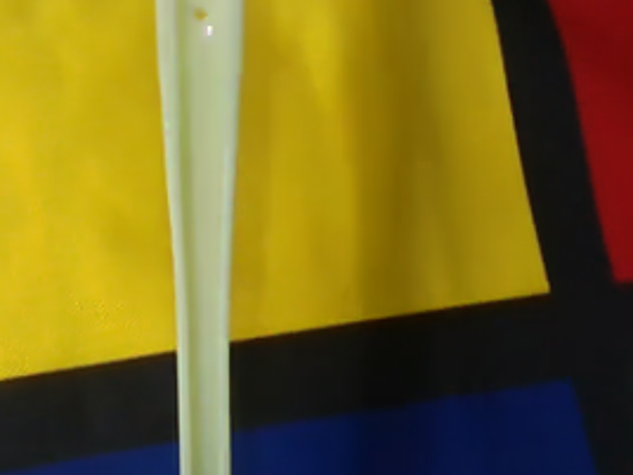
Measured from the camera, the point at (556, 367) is 32 centimeters away.
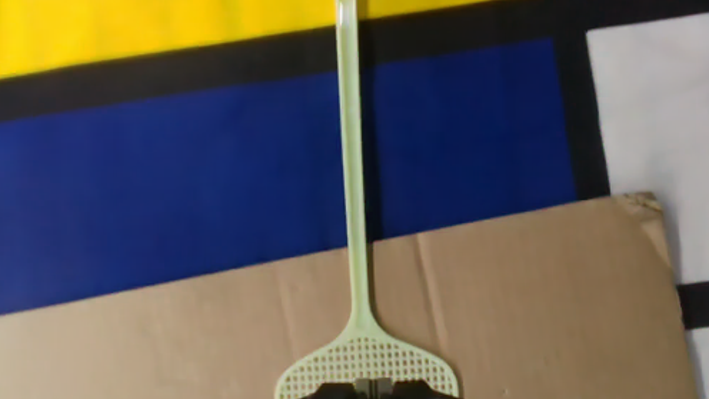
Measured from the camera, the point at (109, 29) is 39 centimeters away.
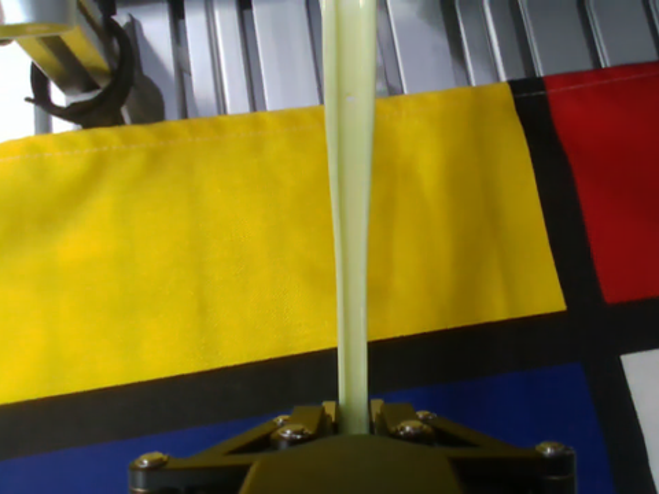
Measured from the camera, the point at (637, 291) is 31 centimeters away.
